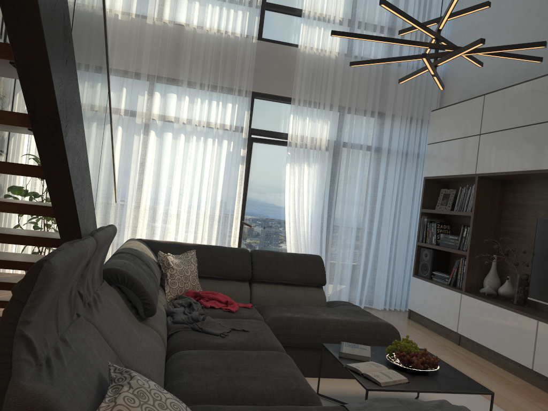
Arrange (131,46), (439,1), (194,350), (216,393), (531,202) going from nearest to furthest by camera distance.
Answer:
1. (216,393)
2. (194,350)
3. (531,202)
4. (131,46)
5. (439,1)

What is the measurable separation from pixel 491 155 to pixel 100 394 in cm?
412

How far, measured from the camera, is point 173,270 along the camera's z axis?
3502mm

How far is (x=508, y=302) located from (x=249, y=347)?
9.49 ft

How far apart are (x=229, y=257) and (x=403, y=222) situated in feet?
9.35

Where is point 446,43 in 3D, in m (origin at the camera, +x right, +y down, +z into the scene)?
(0.98, -0.92, 2.69)

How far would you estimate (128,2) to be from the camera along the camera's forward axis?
5160mm

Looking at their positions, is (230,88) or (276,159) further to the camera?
(276,159)

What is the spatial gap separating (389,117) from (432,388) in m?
4.08

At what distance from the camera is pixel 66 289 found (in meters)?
1.46

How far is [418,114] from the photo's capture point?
5986 mm

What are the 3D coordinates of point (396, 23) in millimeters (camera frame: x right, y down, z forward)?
(1522, -2261, 5906)

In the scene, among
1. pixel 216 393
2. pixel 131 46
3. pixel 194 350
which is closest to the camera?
pixel 216 393

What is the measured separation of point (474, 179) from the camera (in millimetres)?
4947

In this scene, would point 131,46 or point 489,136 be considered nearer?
point 489,136

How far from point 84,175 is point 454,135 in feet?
13.5

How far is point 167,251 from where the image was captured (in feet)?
12.5

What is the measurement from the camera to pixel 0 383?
1.07 metres

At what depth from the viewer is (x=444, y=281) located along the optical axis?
5103 mm

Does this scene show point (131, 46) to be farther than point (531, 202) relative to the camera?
Yes

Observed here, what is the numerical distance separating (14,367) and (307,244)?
4591 mm

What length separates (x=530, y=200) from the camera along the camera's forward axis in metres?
4.36

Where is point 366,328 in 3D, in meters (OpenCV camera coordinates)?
(0.65, 0.87, 3.34)
